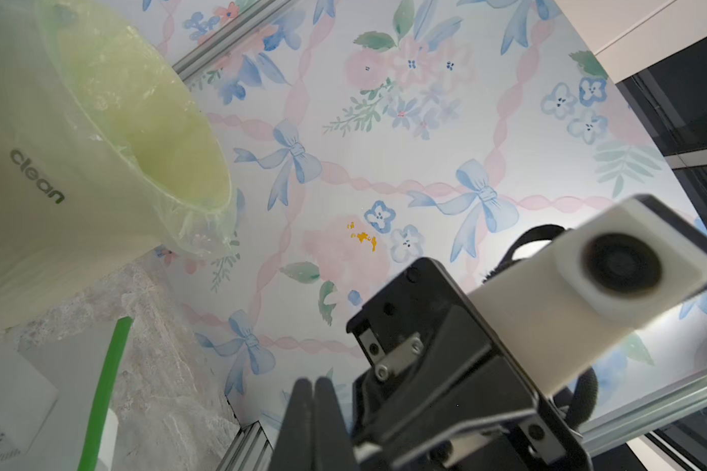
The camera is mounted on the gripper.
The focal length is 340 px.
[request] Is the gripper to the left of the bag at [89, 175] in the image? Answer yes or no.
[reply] no
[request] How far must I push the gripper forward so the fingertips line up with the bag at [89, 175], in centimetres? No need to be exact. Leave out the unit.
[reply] 19
